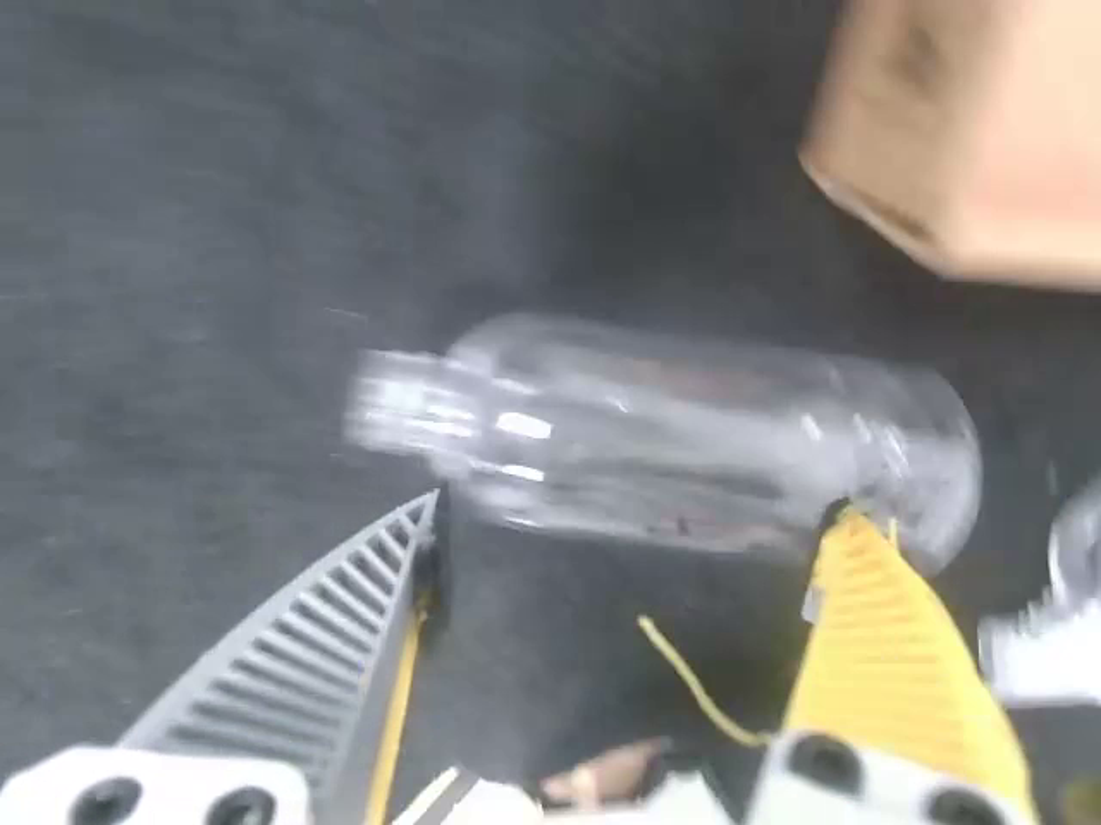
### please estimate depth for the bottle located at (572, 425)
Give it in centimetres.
18 cm.

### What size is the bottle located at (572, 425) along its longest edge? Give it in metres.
0.15 m.

